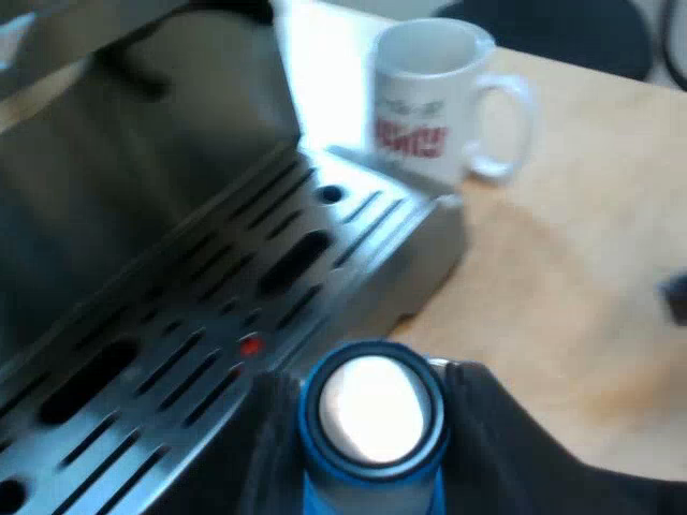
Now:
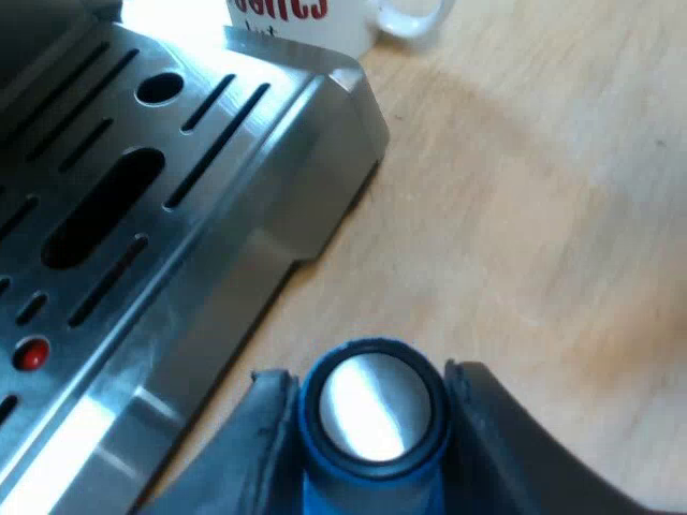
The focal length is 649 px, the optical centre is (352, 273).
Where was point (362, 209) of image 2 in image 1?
[446, 289]
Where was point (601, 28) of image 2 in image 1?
[631, 186]
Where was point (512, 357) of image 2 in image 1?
[538, 397]
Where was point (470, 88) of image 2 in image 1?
[530, 216]
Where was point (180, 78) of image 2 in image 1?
[344, 189]
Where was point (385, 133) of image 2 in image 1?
[466, 241]
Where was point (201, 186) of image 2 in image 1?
[353, 259]
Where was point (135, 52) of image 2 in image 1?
[315, 169]
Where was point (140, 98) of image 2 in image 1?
[318, 199]
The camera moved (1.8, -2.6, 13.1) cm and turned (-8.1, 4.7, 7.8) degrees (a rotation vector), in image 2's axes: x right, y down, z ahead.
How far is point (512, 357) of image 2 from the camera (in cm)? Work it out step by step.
Match in image 1: (538, 397)
Lens distortion: small
Corrected for the turn = (538, 397) rotated by (8.1, -4.7, -7.8) degrees = (488, 281)
Shift in y = 281 − 357 = -76 px
Pixels from centre = 281 − 273 = 8 px
Depth = (focal length × move down − pixels from centre × move ahead) ÷ shift = (649 × (-2.6) − 8 × 13.1) ÷ (-76) = (-1687.4 − 104.8) ÷ (-76) = -1792.2 ÷ (-76) = 23.6 cm
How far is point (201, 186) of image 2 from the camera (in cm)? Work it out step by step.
Match in image 1: (353, 259)
Lens distortion: small
Corrected for the turn = (353, 259) rotated by (8.1, -4.7, -7.8) degrees = (291, 170)
Shift in x = 291 − 201 = 90 px
Pixels from centre = 291 − 352 = -61 px
Depth = (focal length × move right − pixels from centre × move ahead) ÷ shift = (649 × 1.8 − (-61) × 13.1) ÷ 90 = (1168.2 − (-799.1)) ÷ 90 = 1967.3 ÷ 90 = 21.9 cm
